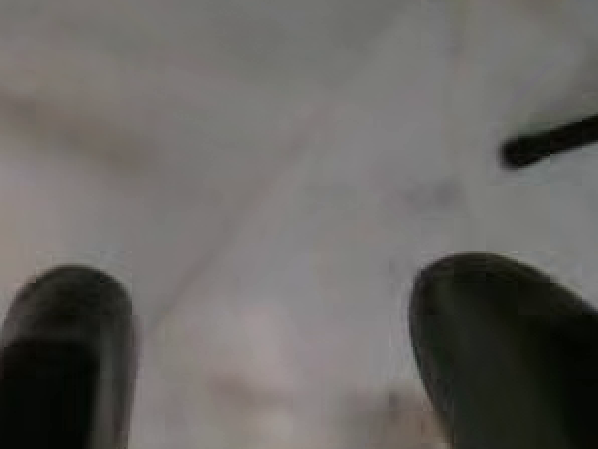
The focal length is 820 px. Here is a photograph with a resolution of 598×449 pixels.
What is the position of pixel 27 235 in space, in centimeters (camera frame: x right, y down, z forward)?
(-21.7, 0.9, 62.6)

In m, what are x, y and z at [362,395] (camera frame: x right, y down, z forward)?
(0.047, 0.131, 0.628)

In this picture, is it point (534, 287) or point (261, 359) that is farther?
point (261, 359)

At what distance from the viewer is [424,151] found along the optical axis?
664mm

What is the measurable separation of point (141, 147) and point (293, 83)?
0.434ft

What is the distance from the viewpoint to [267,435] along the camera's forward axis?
0.619 metres

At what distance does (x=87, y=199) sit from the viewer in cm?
63.6

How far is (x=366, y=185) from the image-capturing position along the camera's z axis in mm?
655

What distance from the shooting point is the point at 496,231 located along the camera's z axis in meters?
0.658

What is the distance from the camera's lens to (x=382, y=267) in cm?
64.6

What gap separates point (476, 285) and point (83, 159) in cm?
58.1

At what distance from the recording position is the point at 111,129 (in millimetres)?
647

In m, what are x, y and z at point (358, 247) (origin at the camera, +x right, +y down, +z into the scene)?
(0.044, 0.019, 0.647)

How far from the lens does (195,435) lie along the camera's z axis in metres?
0.616

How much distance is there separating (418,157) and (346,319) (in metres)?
0.140

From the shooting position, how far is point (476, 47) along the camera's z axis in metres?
0.685

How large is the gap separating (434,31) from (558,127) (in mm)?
122

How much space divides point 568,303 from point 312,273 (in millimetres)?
554

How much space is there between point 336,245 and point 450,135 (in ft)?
0.410

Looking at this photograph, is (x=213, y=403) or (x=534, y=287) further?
(x=213, y=403)
